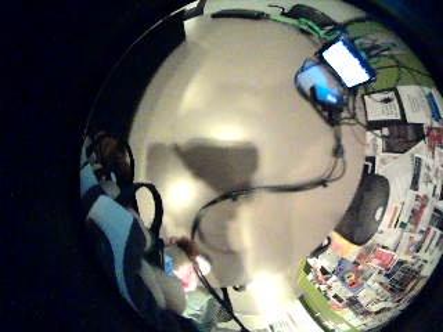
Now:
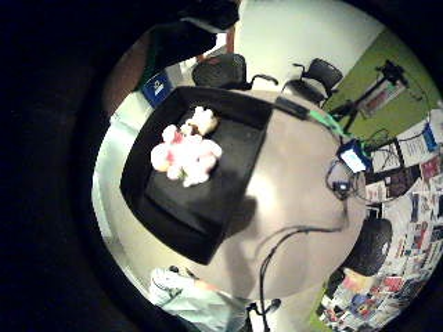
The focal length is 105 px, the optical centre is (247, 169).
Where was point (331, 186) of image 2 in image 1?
[309, 93]
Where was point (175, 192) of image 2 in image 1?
out of view
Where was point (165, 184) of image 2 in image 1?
out of view
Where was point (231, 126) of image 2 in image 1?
out of view
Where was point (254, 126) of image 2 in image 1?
out of view
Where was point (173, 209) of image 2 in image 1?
out of view
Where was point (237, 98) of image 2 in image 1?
out of view
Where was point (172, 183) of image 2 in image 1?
out of view
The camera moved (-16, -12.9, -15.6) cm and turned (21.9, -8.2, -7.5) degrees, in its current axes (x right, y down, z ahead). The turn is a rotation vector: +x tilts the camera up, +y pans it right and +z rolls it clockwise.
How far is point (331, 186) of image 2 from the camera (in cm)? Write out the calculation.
Match in image 1: (309, 93)
Lens distortion: too large to triangulate
Depth by eye ≈ 32.3 cm
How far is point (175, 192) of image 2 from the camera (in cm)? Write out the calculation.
Match in image 1: out of view, so can't triangulate
Depth by eye ≈ 28.1 cm
